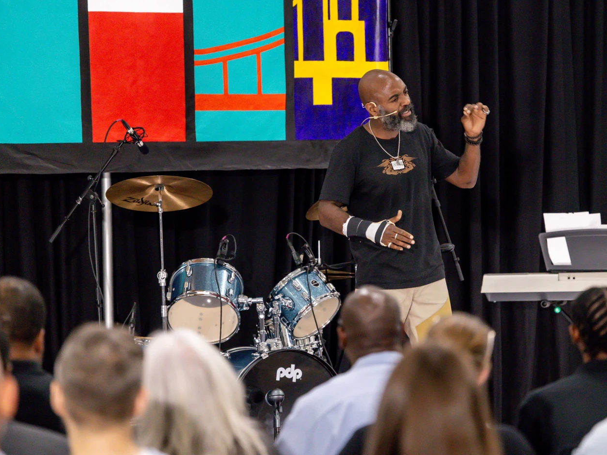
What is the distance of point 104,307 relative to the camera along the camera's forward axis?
9.79 m

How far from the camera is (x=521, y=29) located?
34.5ft

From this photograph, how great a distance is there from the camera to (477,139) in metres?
8.03

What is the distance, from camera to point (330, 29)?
9737 mm

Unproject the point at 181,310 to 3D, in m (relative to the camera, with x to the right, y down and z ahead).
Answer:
(-0.68, 0.46, 8.85)

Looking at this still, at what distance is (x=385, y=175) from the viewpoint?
307 inches

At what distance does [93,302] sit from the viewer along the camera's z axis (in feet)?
32.8

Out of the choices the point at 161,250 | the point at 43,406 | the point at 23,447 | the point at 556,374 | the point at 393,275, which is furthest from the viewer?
the point at 556,374

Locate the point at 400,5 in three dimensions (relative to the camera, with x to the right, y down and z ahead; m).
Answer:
(0.63, -1.43, 10.18)

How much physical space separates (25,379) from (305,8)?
560 cm

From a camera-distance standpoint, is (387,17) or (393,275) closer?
(393,275)

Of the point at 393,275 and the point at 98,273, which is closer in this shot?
the point at 393,275

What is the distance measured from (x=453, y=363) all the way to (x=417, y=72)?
7676mm

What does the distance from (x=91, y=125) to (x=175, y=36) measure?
2.41ft

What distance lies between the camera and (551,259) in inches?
313

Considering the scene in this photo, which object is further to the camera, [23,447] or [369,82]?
[369,82]

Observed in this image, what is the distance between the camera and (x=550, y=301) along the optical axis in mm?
8537

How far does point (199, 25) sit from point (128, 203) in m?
1.22

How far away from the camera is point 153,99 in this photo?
9449 mm

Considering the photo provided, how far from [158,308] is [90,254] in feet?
2.10

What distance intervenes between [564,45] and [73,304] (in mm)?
3705

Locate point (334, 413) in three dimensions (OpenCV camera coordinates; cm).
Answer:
(8, 47, 398)

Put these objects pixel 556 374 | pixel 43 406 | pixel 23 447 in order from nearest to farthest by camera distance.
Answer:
pixel 23 447, pixel 43 406, pixel 556 374
